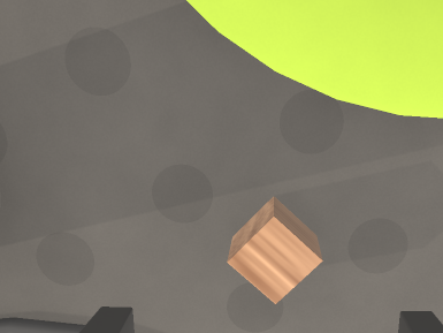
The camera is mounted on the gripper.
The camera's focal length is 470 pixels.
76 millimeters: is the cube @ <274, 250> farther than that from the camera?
yep
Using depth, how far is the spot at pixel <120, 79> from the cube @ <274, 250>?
about 87 millimeters
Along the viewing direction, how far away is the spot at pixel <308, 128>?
about 182 millimeters
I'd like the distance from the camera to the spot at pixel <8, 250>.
about 208 millimeters
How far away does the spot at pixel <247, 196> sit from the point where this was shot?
about 191 millimeters
